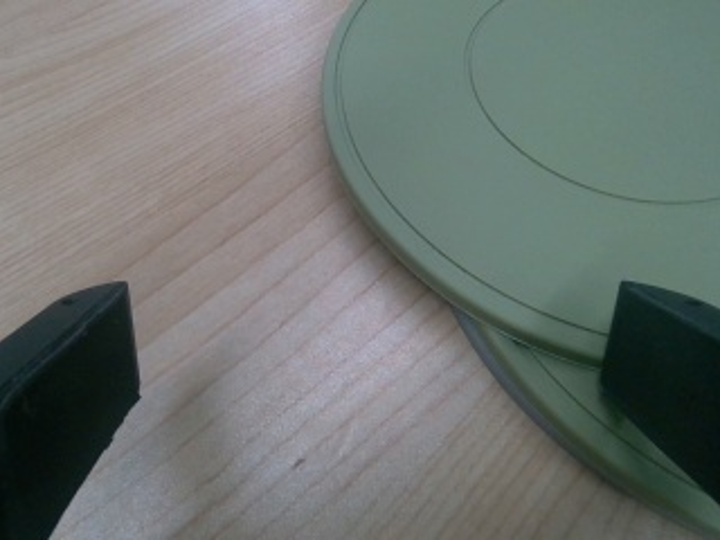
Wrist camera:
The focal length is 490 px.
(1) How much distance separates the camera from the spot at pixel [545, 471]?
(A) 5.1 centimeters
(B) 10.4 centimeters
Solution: B
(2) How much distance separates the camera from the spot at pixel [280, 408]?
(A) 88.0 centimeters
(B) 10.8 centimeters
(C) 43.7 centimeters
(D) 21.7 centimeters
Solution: B
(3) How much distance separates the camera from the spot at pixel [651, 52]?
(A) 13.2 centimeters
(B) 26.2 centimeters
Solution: A
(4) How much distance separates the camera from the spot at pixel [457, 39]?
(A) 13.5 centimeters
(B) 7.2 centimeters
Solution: A
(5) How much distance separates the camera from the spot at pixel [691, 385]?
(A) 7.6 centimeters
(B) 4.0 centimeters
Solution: A
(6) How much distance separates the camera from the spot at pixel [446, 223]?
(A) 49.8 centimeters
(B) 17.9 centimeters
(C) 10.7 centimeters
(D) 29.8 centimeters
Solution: C
